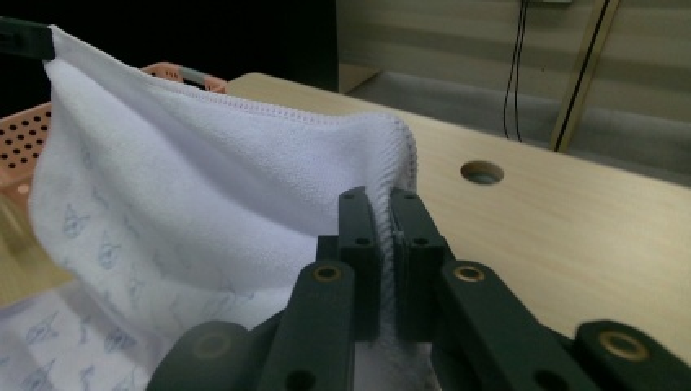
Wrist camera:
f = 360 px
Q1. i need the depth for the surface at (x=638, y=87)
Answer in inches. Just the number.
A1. 46.3

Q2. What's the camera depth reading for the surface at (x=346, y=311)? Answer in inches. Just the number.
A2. 2.4

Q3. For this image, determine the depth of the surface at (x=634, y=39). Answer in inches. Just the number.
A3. 43.7

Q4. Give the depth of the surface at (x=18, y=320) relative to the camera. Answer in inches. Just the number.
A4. 12.9

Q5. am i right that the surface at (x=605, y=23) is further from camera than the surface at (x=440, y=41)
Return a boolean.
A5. False

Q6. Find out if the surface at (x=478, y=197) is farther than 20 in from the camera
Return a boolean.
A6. False

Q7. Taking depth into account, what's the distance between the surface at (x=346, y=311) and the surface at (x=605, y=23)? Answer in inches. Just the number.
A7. 57.6

